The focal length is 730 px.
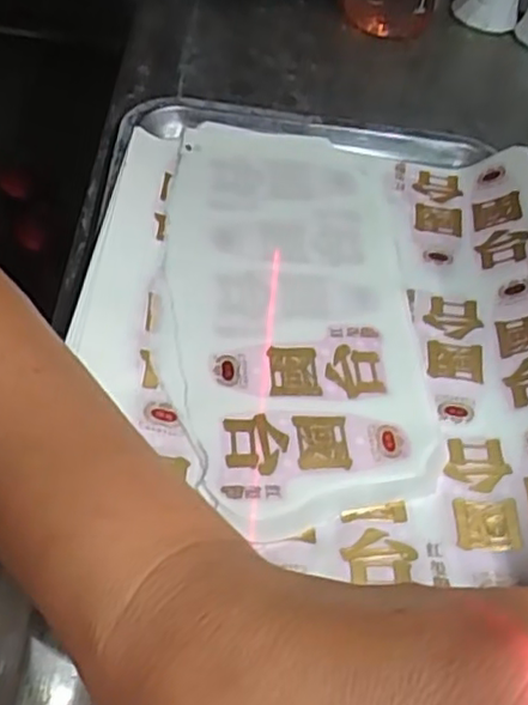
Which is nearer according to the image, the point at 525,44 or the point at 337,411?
the point at 337,411

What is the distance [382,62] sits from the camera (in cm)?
59.6

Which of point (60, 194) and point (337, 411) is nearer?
point (337, 411)

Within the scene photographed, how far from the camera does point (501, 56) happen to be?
24.86 inches

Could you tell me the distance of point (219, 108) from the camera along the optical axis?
49.0cm

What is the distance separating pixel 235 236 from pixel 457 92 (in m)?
0.281

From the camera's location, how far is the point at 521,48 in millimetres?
639

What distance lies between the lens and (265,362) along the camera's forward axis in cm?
37.9

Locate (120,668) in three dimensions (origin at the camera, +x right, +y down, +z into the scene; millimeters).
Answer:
(-27, 61, 141)

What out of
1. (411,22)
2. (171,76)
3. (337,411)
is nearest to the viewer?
(337,411)

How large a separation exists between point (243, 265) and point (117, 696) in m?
0.300

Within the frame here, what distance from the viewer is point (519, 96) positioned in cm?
59.7

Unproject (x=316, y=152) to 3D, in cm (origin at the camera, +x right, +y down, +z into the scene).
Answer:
(3.5, -13.2, 48.8)

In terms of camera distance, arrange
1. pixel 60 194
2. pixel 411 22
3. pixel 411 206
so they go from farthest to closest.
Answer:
pixel 60 194, pixel 411 22, pixel 411 206

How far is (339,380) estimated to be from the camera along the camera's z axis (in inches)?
14.91

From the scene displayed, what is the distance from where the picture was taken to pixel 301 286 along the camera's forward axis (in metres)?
0.419

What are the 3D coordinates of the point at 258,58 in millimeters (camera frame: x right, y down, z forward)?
(-4, -223, 563)

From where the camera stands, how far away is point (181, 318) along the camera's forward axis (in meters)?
0.397

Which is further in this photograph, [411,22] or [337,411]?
[411,22]

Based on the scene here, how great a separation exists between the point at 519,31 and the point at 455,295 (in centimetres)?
34.3

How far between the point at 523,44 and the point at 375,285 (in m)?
0.351

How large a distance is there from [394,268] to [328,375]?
0.094 m

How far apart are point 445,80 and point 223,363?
359 mm
